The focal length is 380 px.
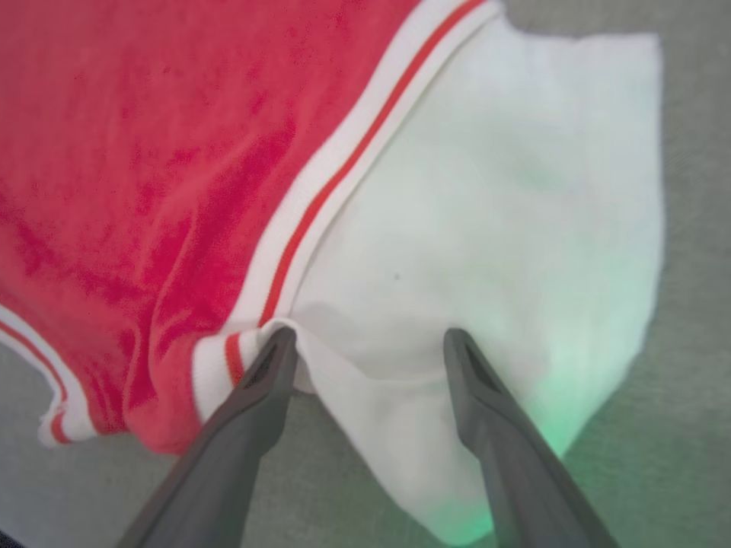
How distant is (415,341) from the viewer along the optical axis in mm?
103

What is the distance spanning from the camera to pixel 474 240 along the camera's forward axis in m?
0.103

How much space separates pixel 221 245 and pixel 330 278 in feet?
0.117

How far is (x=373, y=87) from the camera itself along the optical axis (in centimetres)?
11.1

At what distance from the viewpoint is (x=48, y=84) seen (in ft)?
0.450

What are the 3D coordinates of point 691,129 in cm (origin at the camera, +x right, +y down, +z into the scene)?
(8.9, -4.0, 10.1)

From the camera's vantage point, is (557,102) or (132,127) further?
(132,127)

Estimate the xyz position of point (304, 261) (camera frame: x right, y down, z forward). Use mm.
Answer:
(-18, -4, 110)

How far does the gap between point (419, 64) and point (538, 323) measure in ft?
0.262

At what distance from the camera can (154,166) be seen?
123mm

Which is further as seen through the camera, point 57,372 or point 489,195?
point 57,372

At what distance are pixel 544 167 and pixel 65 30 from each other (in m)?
0.178

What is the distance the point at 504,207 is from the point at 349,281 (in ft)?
0.154

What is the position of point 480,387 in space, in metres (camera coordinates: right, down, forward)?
(0.024, 0.024, 0.080)

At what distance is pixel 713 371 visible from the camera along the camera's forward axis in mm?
93

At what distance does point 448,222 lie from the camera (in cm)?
10.5

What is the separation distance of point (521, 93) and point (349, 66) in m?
0.051

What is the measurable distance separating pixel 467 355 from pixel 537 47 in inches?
3.50

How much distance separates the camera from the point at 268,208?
11.4 cm

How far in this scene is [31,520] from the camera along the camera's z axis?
13.2 centimetres

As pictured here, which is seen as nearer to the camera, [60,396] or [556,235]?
[556,235]
